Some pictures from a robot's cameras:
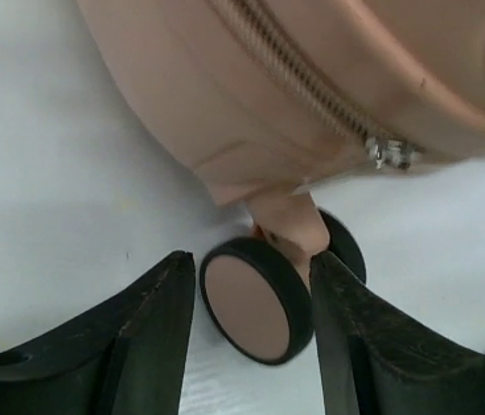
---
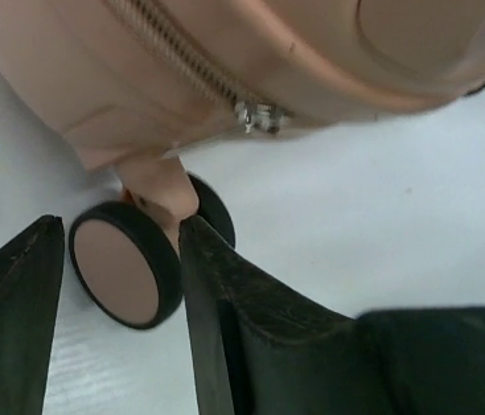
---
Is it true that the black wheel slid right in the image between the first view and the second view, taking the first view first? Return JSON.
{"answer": "no"}

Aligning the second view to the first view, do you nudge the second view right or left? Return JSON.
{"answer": "right"}

